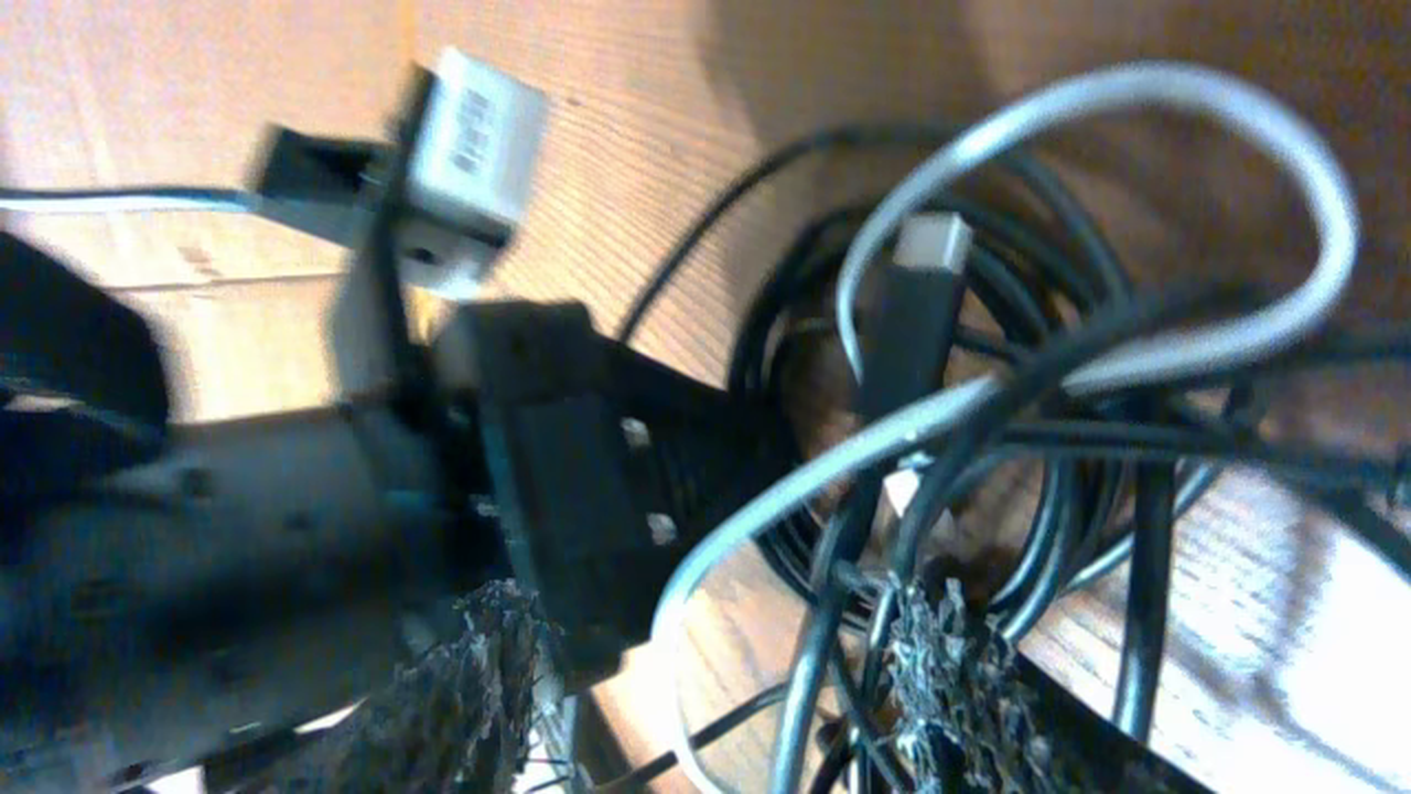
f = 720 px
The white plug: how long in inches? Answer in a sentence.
The object referred to as the white plug is roughly 1.9 in long.

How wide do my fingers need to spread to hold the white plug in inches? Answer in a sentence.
The true width of the white plug is 0.9 in.

